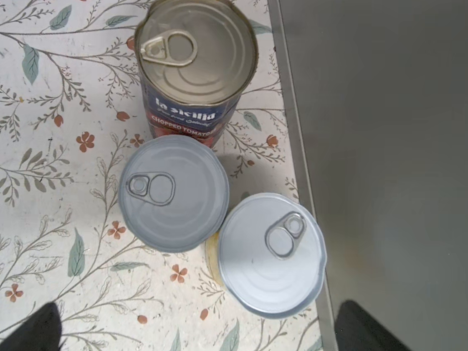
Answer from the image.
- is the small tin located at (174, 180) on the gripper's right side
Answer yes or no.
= no
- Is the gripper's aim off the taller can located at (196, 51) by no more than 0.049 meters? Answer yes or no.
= no
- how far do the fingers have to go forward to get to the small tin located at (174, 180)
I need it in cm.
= 10.5
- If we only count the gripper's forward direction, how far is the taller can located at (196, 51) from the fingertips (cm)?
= 11.4
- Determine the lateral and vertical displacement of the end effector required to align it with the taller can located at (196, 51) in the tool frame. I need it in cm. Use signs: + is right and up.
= (0.1, 6.5)
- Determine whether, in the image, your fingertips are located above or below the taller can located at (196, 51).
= below
